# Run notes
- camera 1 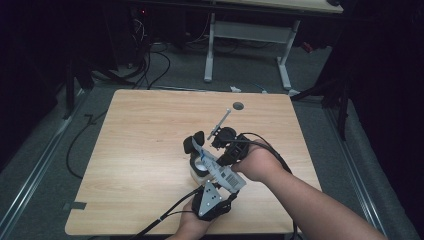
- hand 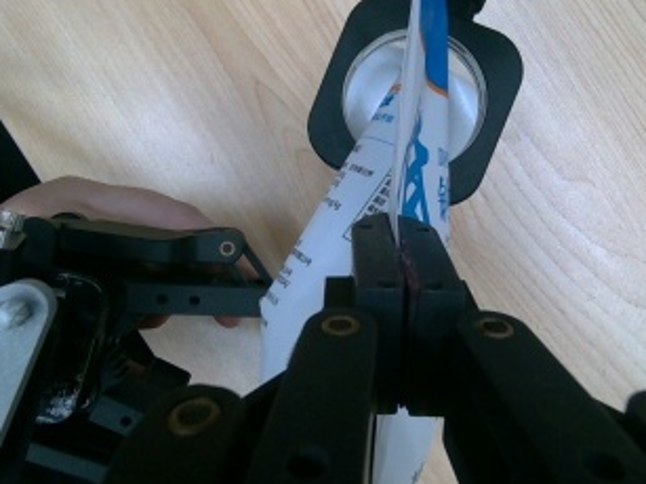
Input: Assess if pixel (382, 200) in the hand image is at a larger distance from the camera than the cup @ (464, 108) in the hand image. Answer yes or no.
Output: no
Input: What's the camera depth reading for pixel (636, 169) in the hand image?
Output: 246 millimeters
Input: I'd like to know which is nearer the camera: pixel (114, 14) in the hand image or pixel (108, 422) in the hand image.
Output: pixel (108, 422) in the hand image
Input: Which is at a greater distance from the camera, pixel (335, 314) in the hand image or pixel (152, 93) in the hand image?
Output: pixel (152, 93) in the hand image
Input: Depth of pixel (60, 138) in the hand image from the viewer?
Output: 279 millimeters
